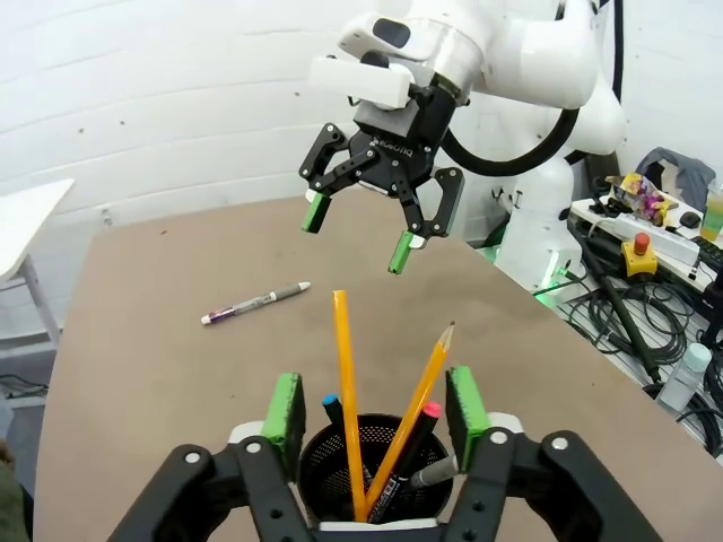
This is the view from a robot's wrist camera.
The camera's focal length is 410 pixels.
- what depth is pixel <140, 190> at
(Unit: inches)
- Somewhere near 52.3 in.
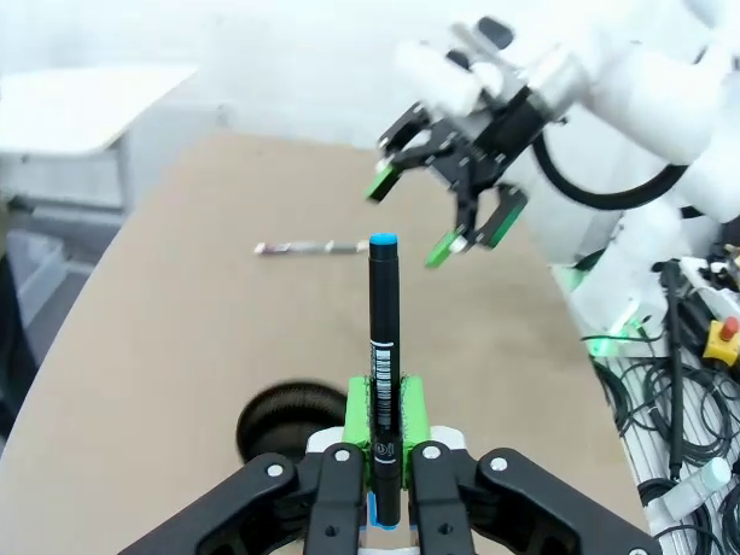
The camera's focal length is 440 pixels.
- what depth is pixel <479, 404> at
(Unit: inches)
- Somewhere near 15.7 in.
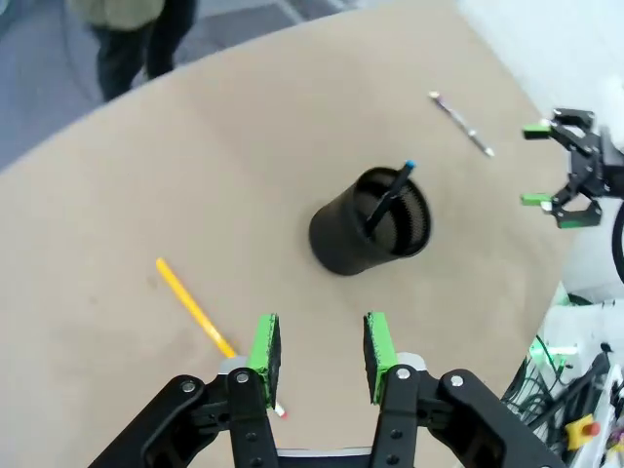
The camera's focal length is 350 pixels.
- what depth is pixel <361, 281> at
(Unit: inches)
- Somewhere near 14.6 in.
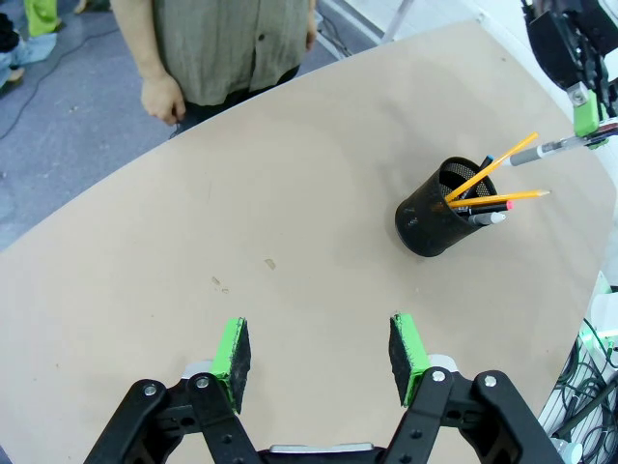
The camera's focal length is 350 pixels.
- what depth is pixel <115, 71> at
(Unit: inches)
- Somewhere near 58.0 in.
